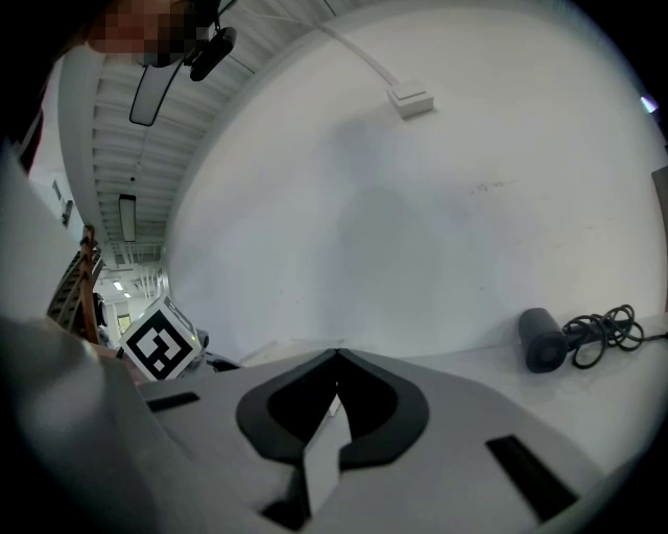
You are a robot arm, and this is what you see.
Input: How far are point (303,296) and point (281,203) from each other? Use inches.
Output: 11.6 inches.
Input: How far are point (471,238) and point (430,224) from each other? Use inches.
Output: 3.3 inches.
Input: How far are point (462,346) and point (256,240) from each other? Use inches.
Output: 26.3 inches.
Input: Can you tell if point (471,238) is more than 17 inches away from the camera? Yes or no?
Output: No.
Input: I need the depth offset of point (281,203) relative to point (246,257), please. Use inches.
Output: -4.1 inches.
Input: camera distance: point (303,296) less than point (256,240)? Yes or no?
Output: Yes.
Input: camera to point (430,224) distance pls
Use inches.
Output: 10.8 inches.
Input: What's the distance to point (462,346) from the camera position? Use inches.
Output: 10.0 inches.
